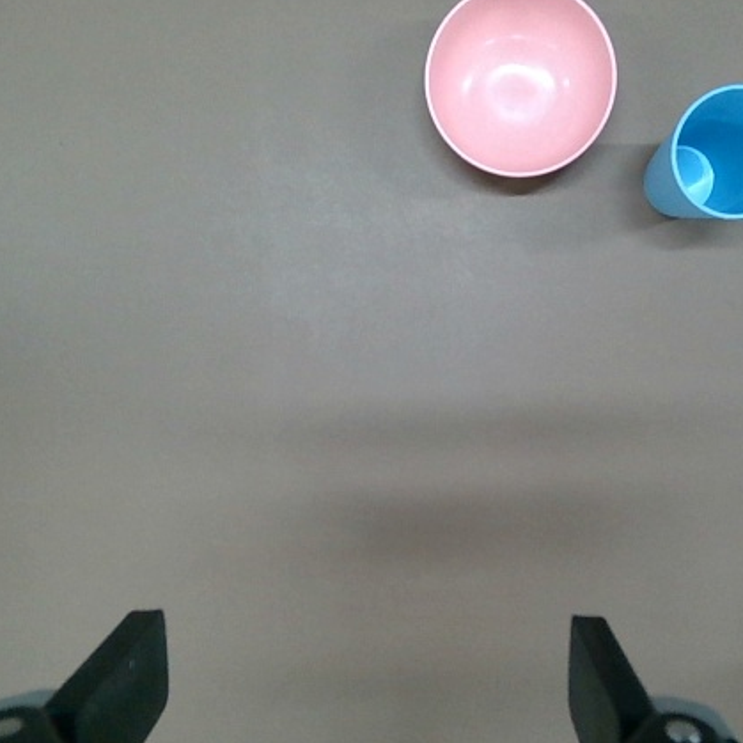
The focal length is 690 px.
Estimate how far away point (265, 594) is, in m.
0.583
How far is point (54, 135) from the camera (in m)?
0.545
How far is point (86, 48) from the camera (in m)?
0.538
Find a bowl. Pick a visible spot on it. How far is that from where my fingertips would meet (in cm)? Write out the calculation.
Where the fingertips would meet: at (374, 630), depth: about 16.4 cm
Bowl: at (518, 84), depth: about 52.4 cm
Ahead = object depth - fingertip depth = 52.4 - 16.4 = 36.0 cm
Right of the fingertips: about 8.7 cm
Down from the fingertips: about -28.7 cm
Straight-line distance = sqrt(ahead^2 + right^2 + down^2) = sqrt(36.0^2 + 8.7^2 + (-28.7)^2) = 46.9 cm
